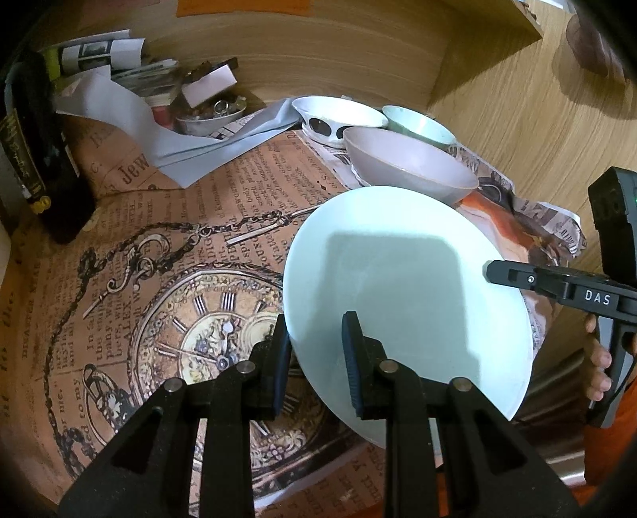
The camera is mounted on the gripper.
**Question:** Depth ordering question: the spot at [497, 260] in front of the spot at [484, 227] relative to the camera? Yes or no?
**Answer:** yes

**Question:** What distance is the spot at [395, 276] from the camera at? [centimeters]
**Answer:** Relative to the camera, the spot at [395, 276] sits at a depth of 16.3 cm.

**Question:** Is the spot at [469, 150] nearer the camera than the spot at [479, 246], or is it the reverse?
**Answer:** Between the spot at [469, 150] and the spot at [479, 246], the one closer to the camera is the spot at [479, 246].

**Question:** Measure how far the spot at [497, 260] and the spot at [484, 227] are from each other. [centimeters]
**Answer:** The spot at [497, 260] and the spot at [484, 227] sit about 12.1 cm from each other.

**Question:** Please estimate how far the spot at [479, 246] lies from the spot at [469, 150]. [centimeters]
**Answer:** As the crow flies, the spot at [479, 246] to the spot at [469, 150] is 34.6 cm.

**Question:** Quick one: depth of the spot at [344, 150]? [centimeters]
**Answer:** Looking through the camera, the spot at [344, 150] is about 32.7 cm away.

